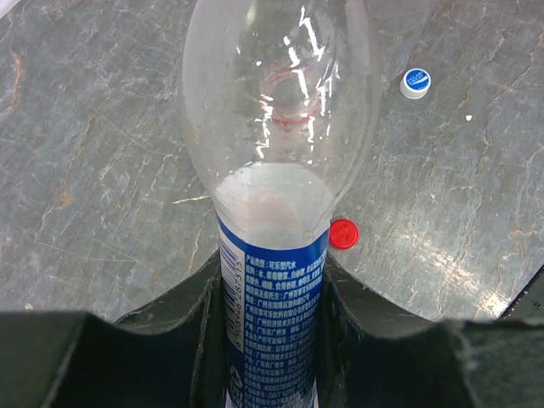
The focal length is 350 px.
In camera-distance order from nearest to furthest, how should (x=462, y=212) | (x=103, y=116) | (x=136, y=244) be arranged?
(x=462, y=212) → (x=136, y=244) → (x=103, y=116)

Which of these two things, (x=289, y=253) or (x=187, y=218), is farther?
(x=187, y=218)

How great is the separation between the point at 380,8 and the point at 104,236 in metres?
0.423

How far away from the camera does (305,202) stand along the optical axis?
0.085 meters

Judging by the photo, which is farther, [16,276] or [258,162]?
[16,276]

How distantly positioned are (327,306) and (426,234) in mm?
301

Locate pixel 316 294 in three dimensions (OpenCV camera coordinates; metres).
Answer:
(0.013, 0.026, 0.102)

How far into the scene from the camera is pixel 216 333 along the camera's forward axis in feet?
0.318

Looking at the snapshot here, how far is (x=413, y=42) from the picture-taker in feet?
1.335

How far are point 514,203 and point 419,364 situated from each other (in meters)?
0.392

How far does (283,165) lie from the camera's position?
0.085m

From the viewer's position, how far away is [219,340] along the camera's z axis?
0.101m

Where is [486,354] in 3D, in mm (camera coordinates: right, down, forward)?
(21, 14, 33)

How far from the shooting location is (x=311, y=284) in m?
0.096

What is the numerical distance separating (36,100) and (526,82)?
0.587m

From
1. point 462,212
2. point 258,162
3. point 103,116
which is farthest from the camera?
point 103,116

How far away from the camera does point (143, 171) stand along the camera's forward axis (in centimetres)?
41.6

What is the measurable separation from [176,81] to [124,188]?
0.144 metres

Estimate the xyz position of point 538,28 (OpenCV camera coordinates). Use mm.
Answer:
(302, -199, 393)

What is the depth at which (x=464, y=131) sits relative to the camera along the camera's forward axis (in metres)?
0.381

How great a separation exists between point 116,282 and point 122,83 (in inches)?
9.58

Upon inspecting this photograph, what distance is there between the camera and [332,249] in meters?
0.372

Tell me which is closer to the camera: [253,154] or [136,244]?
[253,154]
